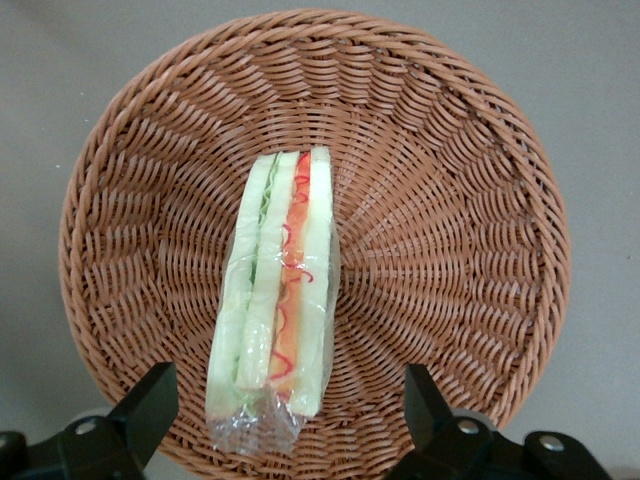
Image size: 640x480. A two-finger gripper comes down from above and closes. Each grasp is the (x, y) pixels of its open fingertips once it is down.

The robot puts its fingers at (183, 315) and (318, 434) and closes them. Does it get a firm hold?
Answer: Yes

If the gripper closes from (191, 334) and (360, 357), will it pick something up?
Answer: Yes

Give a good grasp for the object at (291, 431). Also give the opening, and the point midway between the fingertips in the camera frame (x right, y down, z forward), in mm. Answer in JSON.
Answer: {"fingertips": [[197, 324], [352, 323]], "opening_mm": 72, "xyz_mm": [-22, 36, 179]}

